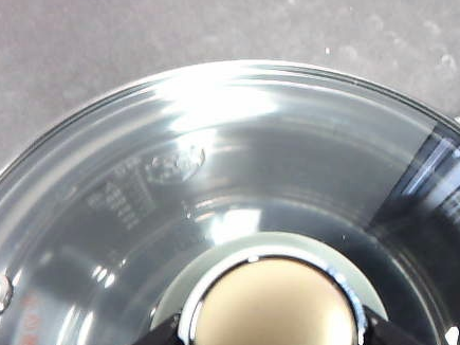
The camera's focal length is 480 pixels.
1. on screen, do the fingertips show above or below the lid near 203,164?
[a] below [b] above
a
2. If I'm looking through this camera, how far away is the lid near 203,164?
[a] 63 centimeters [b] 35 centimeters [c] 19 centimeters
c
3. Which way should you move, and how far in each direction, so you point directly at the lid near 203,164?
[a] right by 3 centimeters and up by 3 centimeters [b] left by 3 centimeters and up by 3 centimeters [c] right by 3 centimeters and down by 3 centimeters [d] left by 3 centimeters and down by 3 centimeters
b
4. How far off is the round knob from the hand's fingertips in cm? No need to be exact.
3 centimeters.
